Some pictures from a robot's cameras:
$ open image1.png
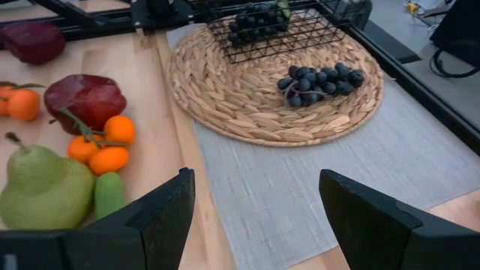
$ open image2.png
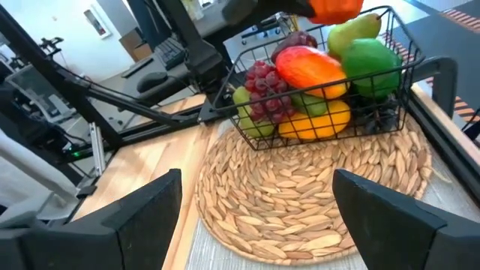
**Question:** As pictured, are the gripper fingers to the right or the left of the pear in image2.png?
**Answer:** Left.

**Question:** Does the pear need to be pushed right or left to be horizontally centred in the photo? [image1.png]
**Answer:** Right.

